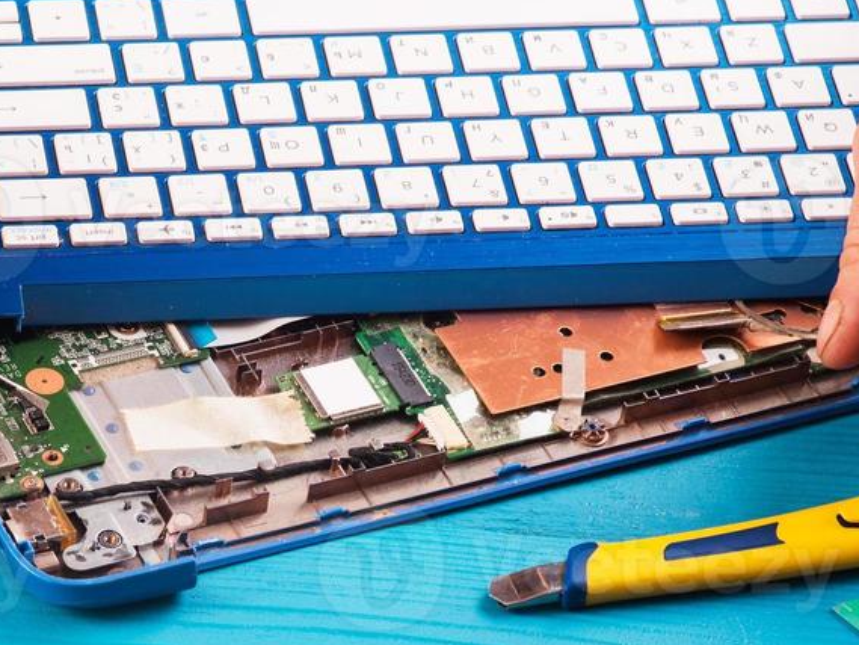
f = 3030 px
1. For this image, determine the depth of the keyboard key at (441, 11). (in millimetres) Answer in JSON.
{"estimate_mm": 867}
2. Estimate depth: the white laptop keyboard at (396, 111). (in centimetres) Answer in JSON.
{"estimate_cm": 84.3}
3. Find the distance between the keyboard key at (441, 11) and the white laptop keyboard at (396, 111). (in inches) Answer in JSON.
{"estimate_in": 1.7}
